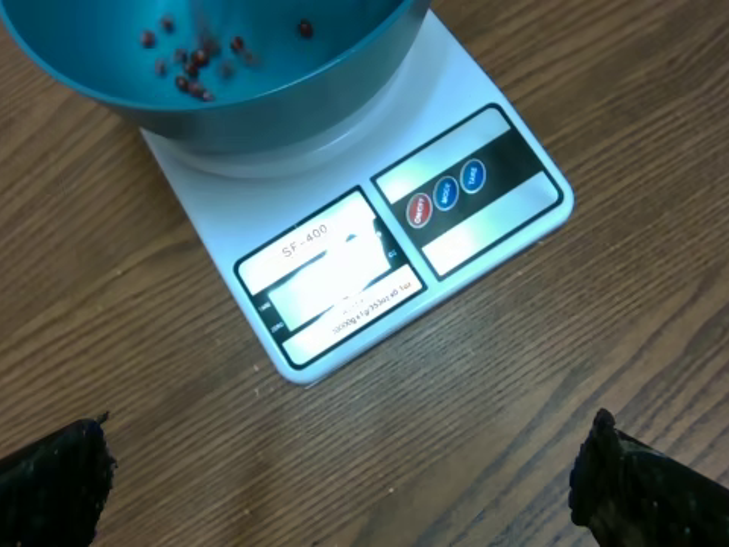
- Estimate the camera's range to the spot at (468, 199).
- Approx. 21.9 cm
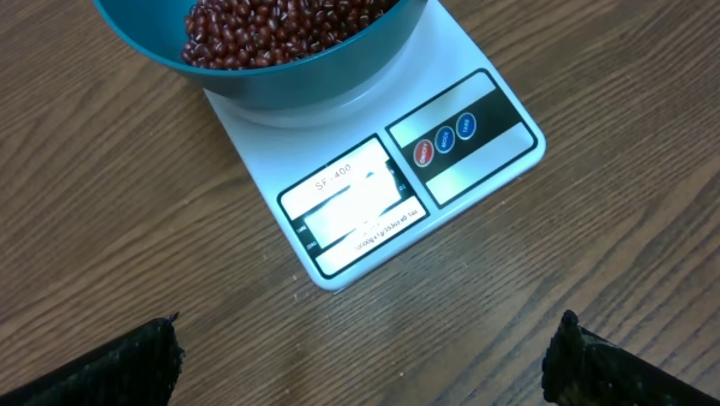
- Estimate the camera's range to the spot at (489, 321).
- Approx. 20.7 cm
